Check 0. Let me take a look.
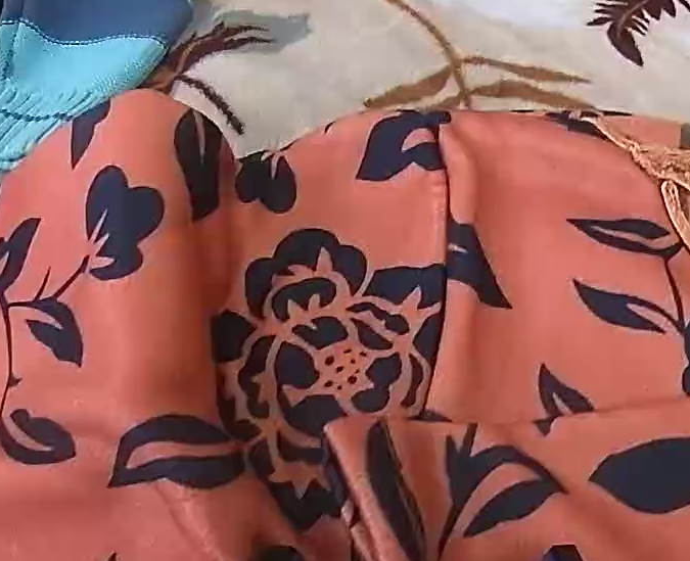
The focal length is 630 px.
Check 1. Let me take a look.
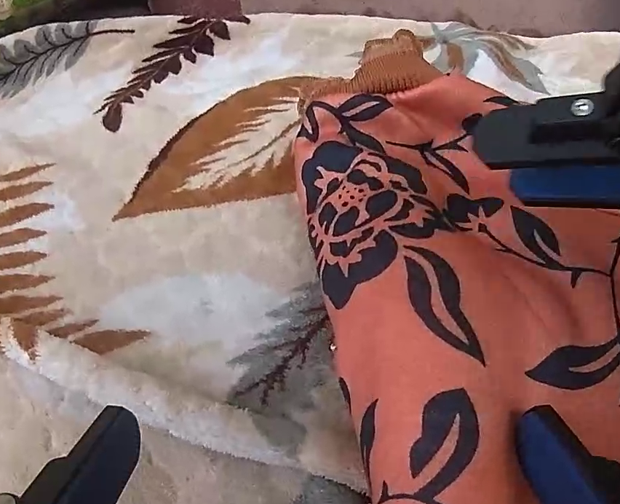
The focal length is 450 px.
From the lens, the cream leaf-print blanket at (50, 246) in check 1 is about 20 centimeters away.
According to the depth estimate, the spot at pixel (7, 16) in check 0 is 24 centimeters from the camera.
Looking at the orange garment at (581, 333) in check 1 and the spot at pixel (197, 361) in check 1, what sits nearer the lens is the orange garment at (581, 333) in check 1.
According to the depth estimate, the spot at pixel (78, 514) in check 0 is 11 centimeters from the camera.
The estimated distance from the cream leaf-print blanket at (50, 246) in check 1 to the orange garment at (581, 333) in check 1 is 23 centimeters.
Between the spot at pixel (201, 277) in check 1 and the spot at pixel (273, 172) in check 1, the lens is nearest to the spot at pixel (201, 277) in check 1.
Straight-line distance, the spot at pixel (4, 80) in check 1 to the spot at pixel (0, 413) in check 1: 31 centimeters.
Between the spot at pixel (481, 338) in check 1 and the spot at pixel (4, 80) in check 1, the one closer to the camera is the spot at pixel (481, 338) in check 1.
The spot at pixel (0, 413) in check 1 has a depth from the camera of 14 centimeters.
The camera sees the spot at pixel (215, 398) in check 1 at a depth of 15 centimeters.
